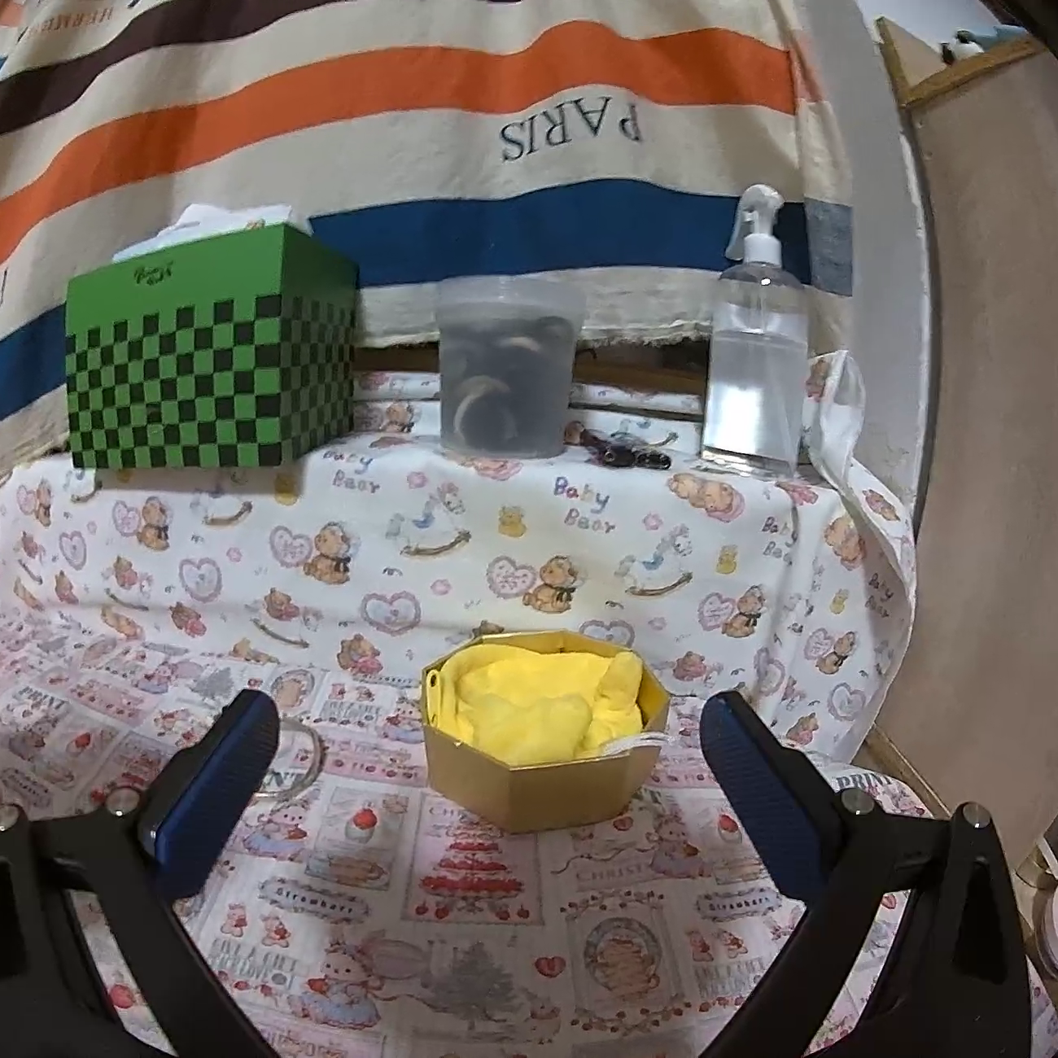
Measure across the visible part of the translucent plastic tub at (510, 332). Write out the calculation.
Actual size ≈ 7.7 cm
Edges: (440, 367), (571, 367)
Apparent size = 571 - 440 = 131 px
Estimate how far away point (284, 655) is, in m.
0.314
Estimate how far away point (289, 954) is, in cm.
12.3
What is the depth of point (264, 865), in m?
0.161
